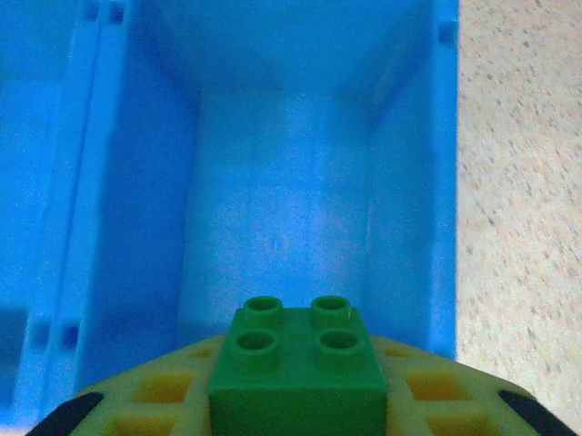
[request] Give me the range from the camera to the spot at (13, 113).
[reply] Around 25.6 cm
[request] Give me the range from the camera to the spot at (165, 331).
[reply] Around 22.0 cm
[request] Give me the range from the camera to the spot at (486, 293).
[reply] Around 24.6 cm
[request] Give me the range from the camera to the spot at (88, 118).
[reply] Around 14.4 cm
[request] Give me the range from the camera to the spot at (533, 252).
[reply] Around 24.9 cm
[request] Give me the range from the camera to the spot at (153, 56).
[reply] Around 17.8 cm
